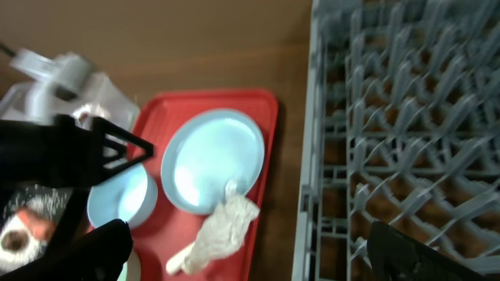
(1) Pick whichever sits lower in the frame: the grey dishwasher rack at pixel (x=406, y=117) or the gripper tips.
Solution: the gripper tips
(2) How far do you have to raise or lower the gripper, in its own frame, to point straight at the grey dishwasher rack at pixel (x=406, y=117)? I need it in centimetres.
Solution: 2.9 cm down
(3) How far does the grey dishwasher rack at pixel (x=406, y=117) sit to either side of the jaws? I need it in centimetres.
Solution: 18.8 cm right
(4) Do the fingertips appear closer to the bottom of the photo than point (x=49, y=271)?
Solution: no
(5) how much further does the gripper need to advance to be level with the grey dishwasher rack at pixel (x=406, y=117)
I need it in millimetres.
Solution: 213 mm
